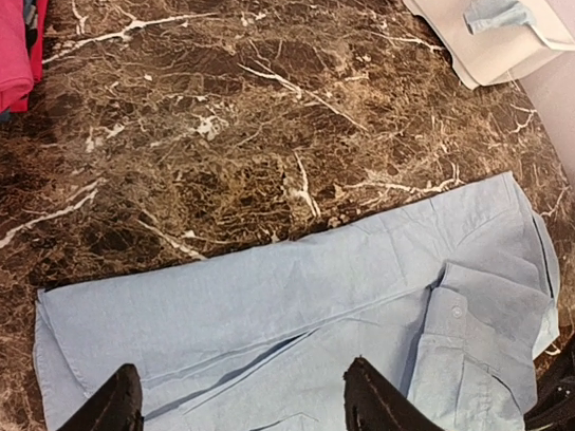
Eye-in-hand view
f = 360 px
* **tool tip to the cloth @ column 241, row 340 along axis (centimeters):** 14.5
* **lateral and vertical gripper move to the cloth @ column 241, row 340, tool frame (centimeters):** 0.1 right, 14.3 down
